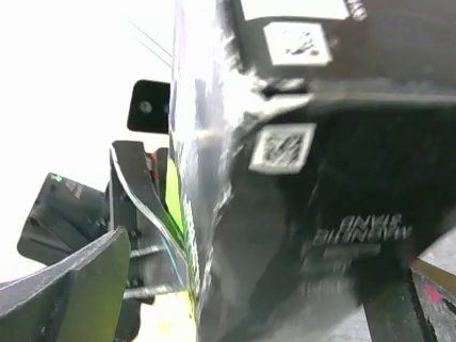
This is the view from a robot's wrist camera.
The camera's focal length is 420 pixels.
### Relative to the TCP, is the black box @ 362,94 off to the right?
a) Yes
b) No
a)

